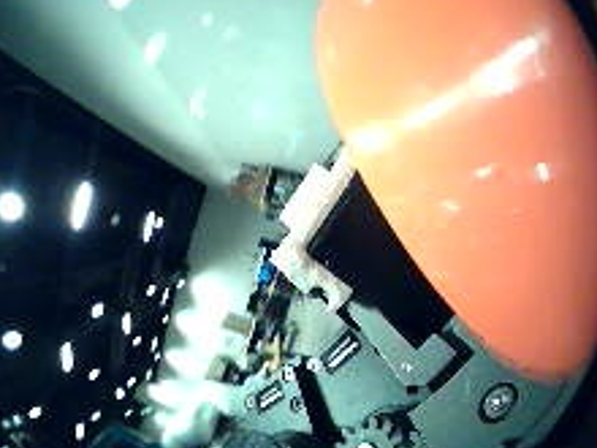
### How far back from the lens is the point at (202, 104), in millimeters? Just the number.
1306

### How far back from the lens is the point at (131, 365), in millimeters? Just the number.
4023

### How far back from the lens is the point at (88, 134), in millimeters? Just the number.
1875

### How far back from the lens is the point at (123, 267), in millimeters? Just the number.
3380

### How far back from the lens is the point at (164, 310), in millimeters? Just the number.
5249

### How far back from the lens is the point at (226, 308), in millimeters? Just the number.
5481

